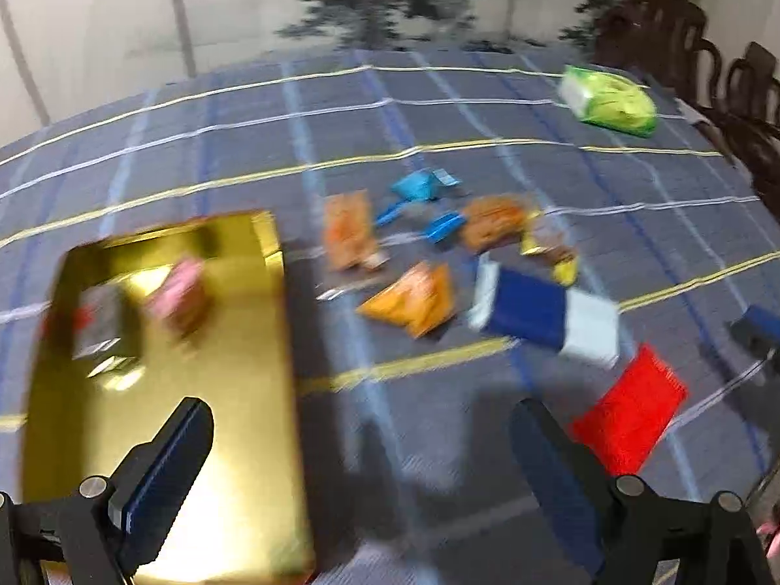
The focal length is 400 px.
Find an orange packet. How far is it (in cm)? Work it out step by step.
Position in the image: (413, 299)
Edge pixels: (397, 280), (433, 330)
Apparent span = sqrt((433 - 397)**2 + (330 - 280)**2) = 62 px
Physical span ~ 4.2 cm
Distance from the camera = focal length * physical span / apparent span = 400 * 4.2 / 62 = 27.1 cm
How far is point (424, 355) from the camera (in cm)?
26.4
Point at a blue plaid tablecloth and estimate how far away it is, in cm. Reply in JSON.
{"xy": [430, 501], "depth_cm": 20.9}
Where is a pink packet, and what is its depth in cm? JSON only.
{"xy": [179, 299], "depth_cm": 24.8}
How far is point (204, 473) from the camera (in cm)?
21.4
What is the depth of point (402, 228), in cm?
33.0
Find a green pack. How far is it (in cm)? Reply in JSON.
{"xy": [609, 99], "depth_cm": 42.6}
